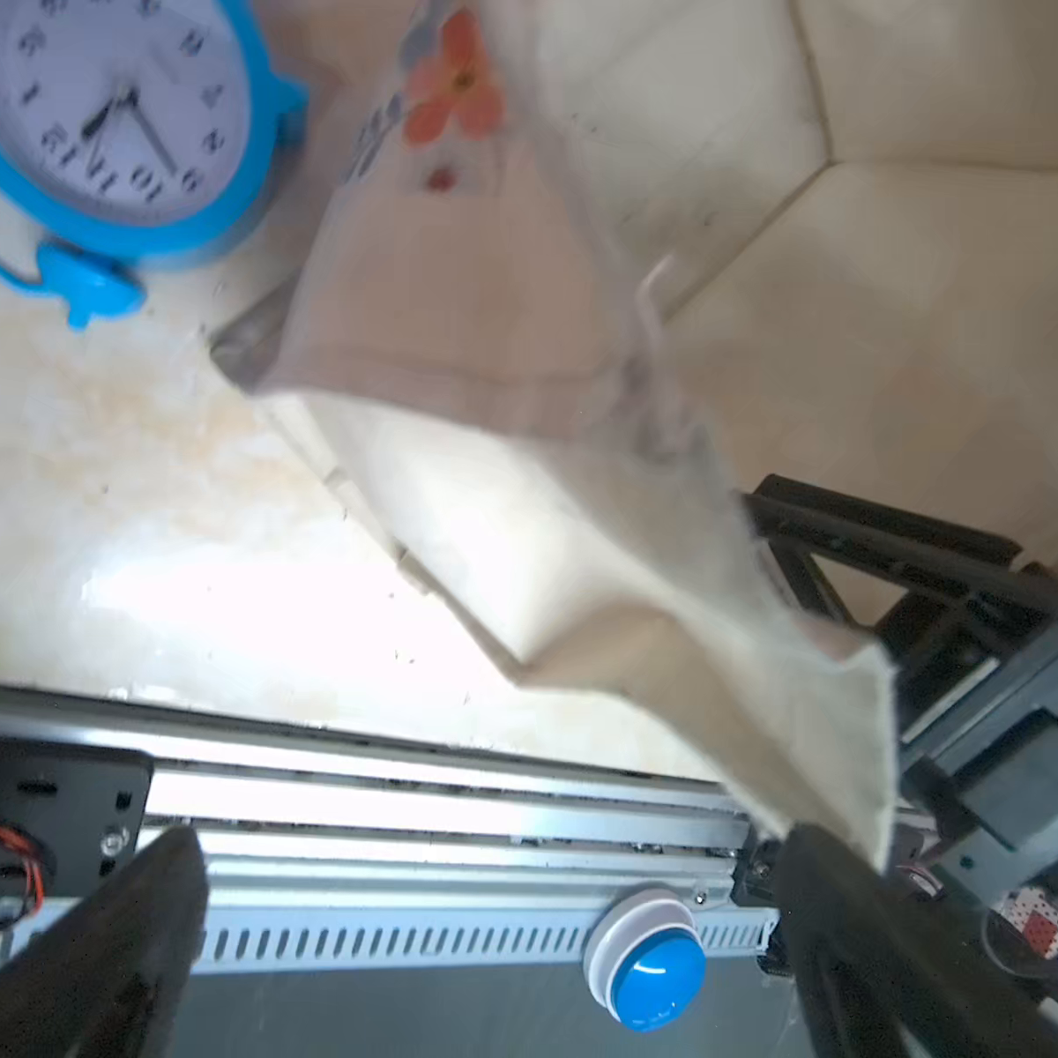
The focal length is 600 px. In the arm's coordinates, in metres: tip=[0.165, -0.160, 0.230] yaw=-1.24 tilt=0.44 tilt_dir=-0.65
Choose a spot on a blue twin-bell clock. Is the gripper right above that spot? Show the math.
Blue twin-bell clock: pixel (100, 119)
Going straight down, the gripper lands at: (326, 529)
Error right in the picture ≈ -0.073 m
Error up in the picture ≈ 0.156 m
Picture right, in the arm's axes = (cos(yaw), sin(yaw)) = (cos(-1.24), sin(-1.24)) = (0.325, -0.946)
Picture up, in the arm's axes = (-sin(yaw), cos(yaw)) = (0.946, 0.325)
Move = error right × picture right + error up × picture up = -0.073 × (0.325, -0.946) + 0.156 × (0.946, 0.325) = (0.124, 0.120) m
Target = tip + move = (0.165, -0.160) + (0.124, 0.120) = (0.289, -0.040) m
Length of the move = √(0.124² + 0.120²) = 0.173 m
Lined up (within 0.02 m)? 0.173 ≥ 0.02, so no
